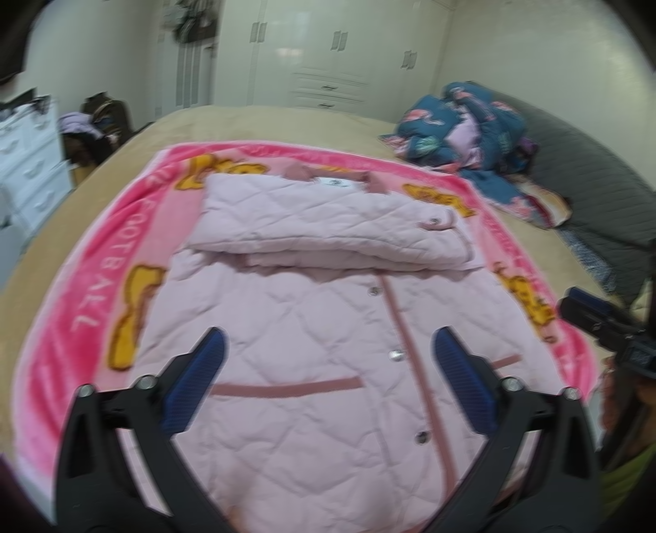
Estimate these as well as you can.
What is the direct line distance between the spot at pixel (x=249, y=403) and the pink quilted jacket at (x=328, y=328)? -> 4.8 in
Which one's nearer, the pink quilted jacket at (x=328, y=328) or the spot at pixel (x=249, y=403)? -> the spot at pixel (x=249, y=403)
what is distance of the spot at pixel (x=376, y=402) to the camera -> 8.4 in
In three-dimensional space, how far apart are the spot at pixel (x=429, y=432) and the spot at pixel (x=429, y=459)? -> 1.2 in
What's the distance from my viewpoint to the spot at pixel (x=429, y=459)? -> 6.8 in
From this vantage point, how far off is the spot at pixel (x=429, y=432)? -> 7.7 in
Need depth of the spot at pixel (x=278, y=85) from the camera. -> 81.2 in
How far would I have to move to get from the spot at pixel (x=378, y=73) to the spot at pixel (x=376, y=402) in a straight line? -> 115.1 in
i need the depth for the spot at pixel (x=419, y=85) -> 89.6 in
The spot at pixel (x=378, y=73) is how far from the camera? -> 83.9 in
